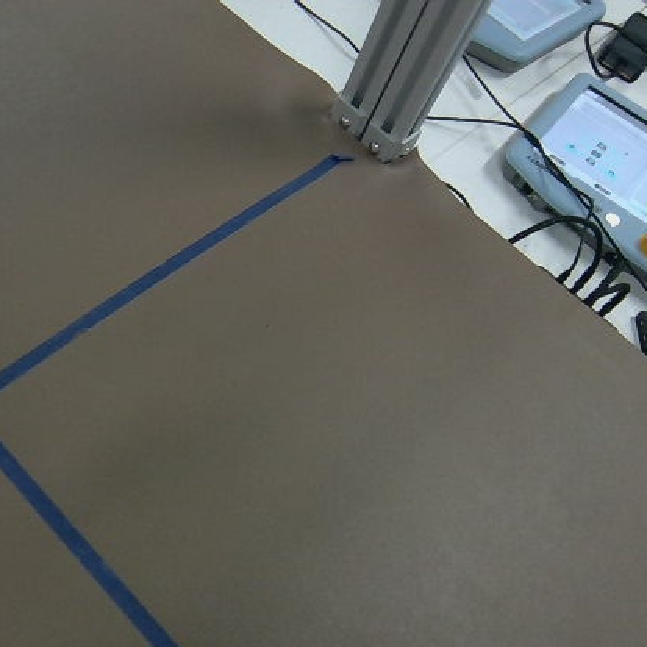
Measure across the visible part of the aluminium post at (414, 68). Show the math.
Actual size ≈ 6.6 cm
Edge pixels: (365, 42), (445, 85)
Size in pixels = √((445 - 365)² + (85 - 42)²) = 91 px
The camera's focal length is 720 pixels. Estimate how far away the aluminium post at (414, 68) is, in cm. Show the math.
Depth = focal length · actual size / size in pixels = 720 · 6.6 / 91 = 52.2 cm
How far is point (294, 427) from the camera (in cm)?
44.5
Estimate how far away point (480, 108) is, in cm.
81.0
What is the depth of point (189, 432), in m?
0.430
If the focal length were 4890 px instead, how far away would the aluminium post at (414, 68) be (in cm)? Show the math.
Depth = focal length · actual size / size in pixels = 4890 · 6.6 / 91 = 354.7 cm
